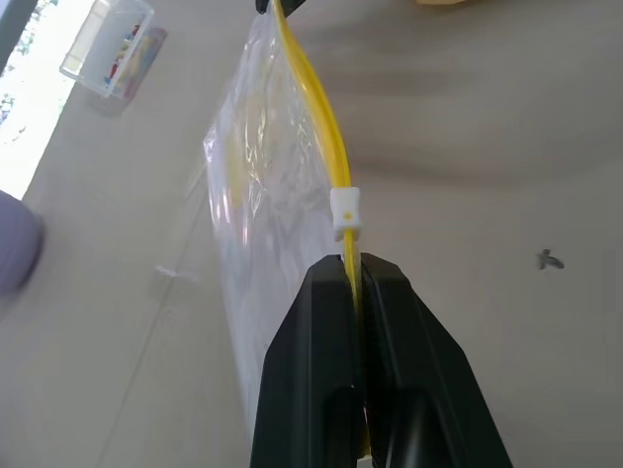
Question: is the spot at 25,285 behind the spot at 132,233 depth-wise
Return a boolean.
Answer: true

Question: Could you tell me how far apart the spot at 25,285 and the spot at 372,33 really are?
Answer: about 41.3cm

Question: camera to the spot at 189,296 distance pls
Answer: about 24.5cm

Question: Along the viewing direction, how far away is the spot at 113,288?
Answer: about 30.0cm

Question: In the actual world, the spot at 330,327 is how far from the spot at 113,288?
Answer: about 28.3cm

Question: Depth of the spot at 372,33 minus depth of the spot at 330,327?
Answer: about 15.3cm

Question: What's the camera depth reading for the spot at 375,11?
Answer: about 22.3cm

